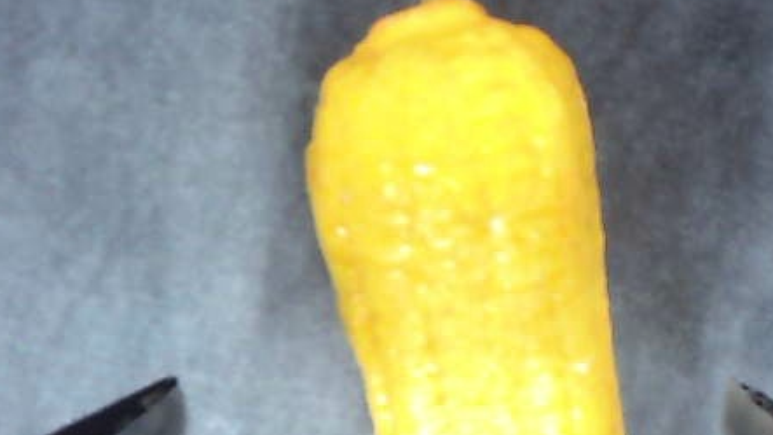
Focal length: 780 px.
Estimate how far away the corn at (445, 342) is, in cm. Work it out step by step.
True size ≈ 3.8 cm
Endpoints: (354, 353), (609, 324)
Apparent size = sqrt((609 - 354)^2 + (353 - 324)^2) = 257 px
Distance from the camera = focal length * true size / apparent size = 780 * 3.8 / 257 = 11.5 cm
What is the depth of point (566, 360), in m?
0.11
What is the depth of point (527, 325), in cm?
10.7
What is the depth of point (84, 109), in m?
0.14
